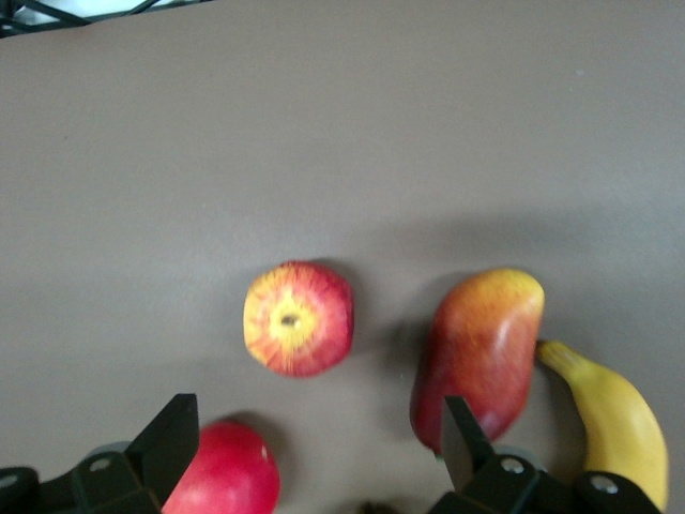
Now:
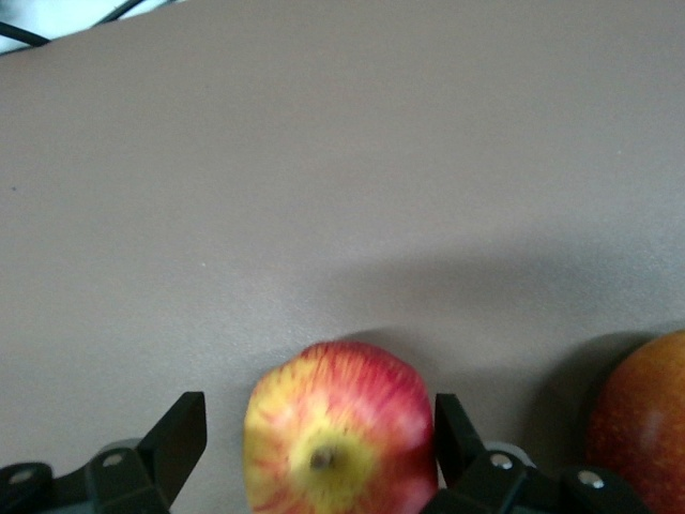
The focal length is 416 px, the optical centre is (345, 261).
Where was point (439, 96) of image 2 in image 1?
[372, 104]
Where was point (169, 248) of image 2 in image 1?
[180, 192]
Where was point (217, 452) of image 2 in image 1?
[208, 327]
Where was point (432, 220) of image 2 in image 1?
[358, 189]
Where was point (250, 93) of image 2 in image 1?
[242, 85]
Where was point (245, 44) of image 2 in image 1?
[240, 46]
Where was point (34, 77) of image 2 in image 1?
[79, 52]
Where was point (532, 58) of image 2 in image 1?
[438, 84]
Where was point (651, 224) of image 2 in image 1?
[494, 206]
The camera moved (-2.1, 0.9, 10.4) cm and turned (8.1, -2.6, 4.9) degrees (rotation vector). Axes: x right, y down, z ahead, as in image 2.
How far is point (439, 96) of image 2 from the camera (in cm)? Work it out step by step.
Same point in image 1: (372, 104)
Lens distortion: small
Corrected for the turn = (372, 104) rotated by (-8.1, 2.6, -4.9) degrees = (379, 165)
Disparity in y = 165 - 96 = 69 px
Pixels from centre = 165 - 261 = -96 px
Depth = (focal length * move down - pixels from centre * move ahead) / disparity = (416 * 0.9 - (-96) * 10.4) / 69 = (374.4 - (-998.4)) / 69 = 1372.8 / 69 = 19.9 cm
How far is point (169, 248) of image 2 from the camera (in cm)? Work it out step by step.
Same point in image 1: (180, 192)
Lens distortion: small
Corrected for the turn = (180, 192) rotated by (-8.1, 2.6, -4.9) degrees = (200, 265)
Disparity in x = 200 - 169 = 31 px
Pixels from centre = 200 - 345 = -145 px
Depth = (focal length * move right - pixels from centre * move ahead) / disparity = (416 * (-2.1) - (-145) * 10.4) / 31 = (-873.6 - (-1508)) / 31 = 634.4 / 31 = 20.5 cm
